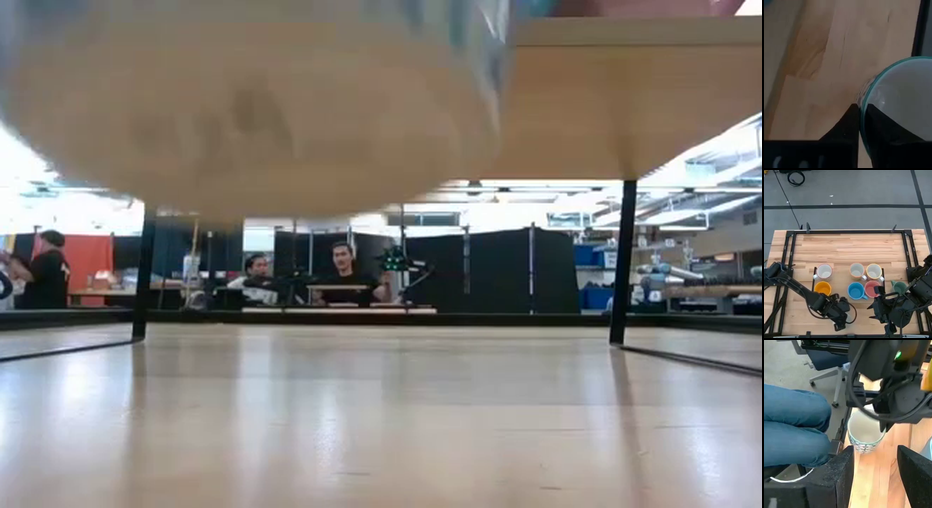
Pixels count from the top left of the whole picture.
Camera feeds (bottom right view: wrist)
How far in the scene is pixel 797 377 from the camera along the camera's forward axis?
5.444 feet

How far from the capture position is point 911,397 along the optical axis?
0.21 meters

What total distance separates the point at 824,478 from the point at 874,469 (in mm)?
381

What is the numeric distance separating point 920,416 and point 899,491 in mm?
261

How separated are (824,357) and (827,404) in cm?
43.8

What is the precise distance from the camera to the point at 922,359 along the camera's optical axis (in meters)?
0.21

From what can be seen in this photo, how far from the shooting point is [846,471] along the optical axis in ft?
0.25

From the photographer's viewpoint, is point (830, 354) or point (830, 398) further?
point (830, 398)

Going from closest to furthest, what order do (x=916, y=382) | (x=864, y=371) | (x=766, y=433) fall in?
(x=864, y=371)
(x=916, y=382)
(x=766, y=433)

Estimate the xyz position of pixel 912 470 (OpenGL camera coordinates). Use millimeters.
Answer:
(35, -25, -78)

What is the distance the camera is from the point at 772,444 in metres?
0.60

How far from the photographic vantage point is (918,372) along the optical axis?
8.60 inches

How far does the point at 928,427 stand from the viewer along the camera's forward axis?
45.0 cm

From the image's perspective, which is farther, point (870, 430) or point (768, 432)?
point (768, 432)

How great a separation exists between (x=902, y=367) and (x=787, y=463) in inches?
24.18

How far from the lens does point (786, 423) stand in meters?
0.69

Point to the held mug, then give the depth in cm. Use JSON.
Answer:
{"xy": [864, 435], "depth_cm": 34.4}

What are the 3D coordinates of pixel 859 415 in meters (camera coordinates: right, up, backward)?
(0.026, 0.019, -0.327)
